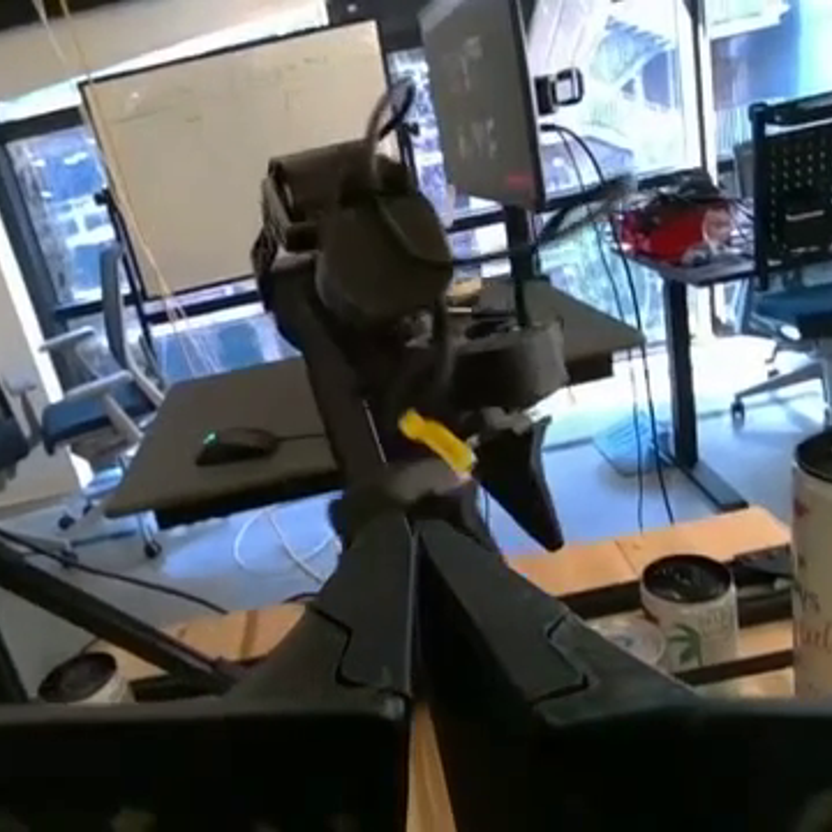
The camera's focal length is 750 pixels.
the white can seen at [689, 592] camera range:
47 cm.
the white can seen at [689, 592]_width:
5 cm.
